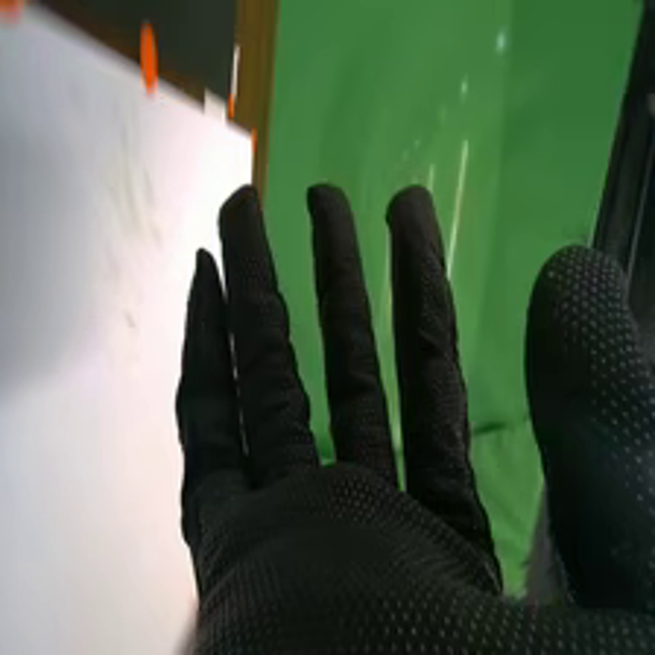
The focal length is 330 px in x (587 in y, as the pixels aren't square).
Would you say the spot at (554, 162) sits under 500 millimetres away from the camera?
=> No.
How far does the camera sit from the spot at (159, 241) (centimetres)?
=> 22.2
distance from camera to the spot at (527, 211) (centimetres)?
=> 125.6
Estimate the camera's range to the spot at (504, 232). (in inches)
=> 50.0
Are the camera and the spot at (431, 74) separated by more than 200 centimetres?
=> No.
